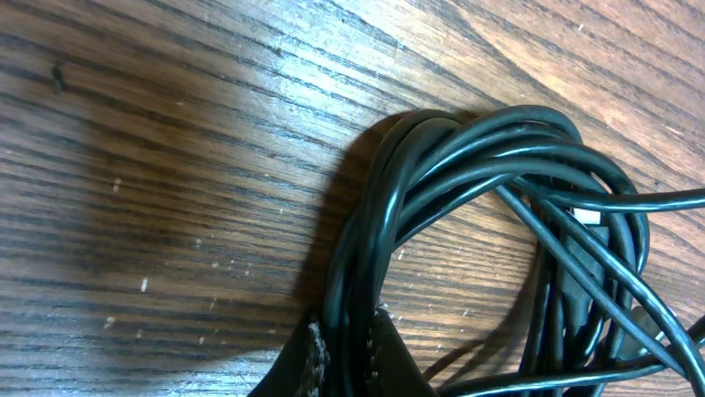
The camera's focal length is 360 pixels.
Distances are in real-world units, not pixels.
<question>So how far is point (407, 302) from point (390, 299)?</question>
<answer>6 millimetres</answer>
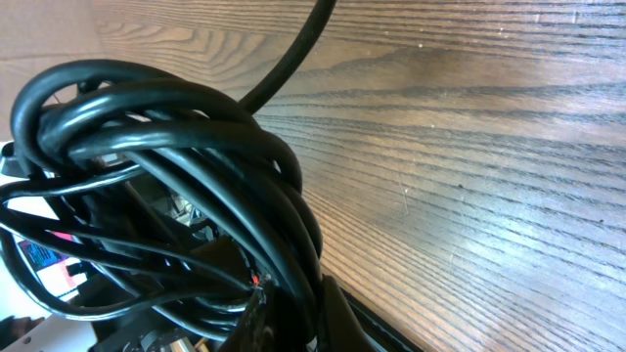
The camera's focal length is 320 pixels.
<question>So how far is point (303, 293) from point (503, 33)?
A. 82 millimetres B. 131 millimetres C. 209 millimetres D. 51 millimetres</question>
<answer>B</answer>
